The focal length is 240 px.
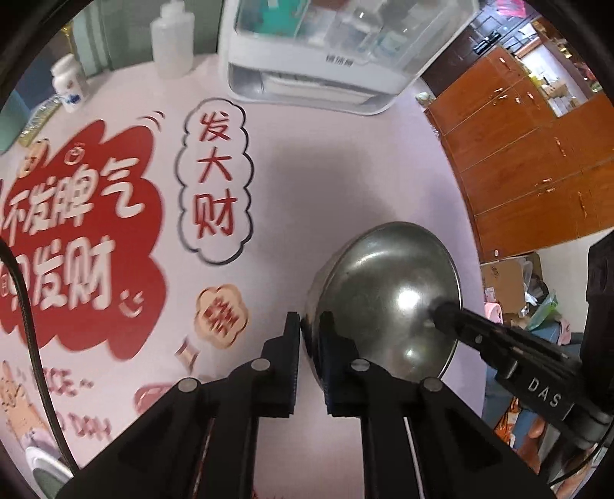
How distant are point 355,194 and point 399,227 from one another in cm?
16.4

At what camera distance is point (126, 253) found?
187mm

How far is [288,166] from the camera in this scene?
0.851 ft

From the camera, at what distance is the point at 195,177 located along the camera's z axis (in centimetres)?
22.3

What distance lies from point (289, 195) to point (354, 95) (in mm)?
177

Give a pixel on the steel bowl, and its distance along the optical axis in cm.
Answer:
(388, 303), 14.2 cm

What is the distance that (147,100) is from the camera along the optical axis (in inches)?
8.50

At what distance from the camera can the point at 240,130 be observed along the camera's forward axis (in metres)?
0.249

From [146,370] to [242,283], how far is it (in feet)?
0.446

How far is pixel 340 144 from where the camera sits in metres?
0.290

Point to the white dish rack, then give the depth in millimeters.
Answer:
[318, 65], 191 millimeters

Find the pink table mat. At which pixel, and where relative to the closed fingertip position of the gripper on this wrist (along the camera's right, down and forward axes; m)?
(326, 184), offset (0.026, -0.125, 0.140)

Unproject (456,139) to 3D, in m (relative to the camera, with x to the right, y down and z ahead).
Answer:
(1.179, -0.937, 1.381)

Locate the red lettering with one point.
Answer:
(77, 230)

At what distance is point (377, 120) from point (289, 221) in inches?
9.65

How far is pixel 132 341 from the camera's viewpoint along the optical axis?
175 millimetres

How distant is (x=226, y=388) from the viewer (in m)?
0.067

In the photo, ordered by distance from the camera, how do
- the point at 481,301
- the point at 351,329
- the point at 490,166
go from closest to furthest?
1. the point at 351,329
2. the point at 481,301
3. the point at 490,166

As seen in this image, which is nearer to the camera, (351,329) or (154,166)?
(351,329)

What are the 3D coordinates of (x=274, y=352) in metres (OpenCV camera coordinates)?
(-0.013, 0.038, 0.091)

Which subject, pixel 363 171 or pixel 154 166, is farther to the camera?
pixel 363 171
